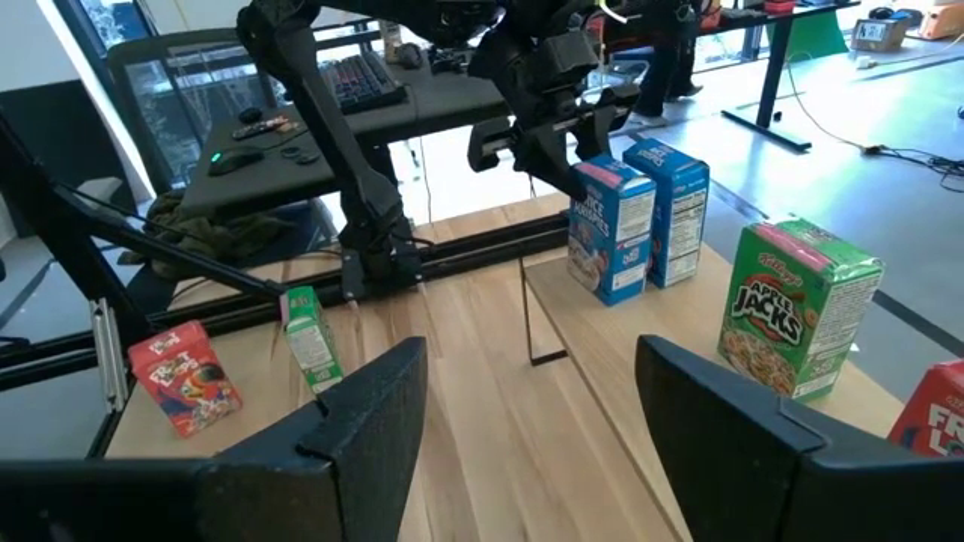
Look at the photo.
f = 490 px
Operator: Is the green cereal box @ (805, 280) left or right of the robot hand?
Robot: Right
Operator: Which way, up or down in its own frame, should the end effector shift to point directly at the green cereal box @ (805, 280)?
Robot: Down
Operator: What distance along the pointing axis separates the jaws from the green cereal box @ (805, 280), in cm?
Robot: Approximately 18.3 cm
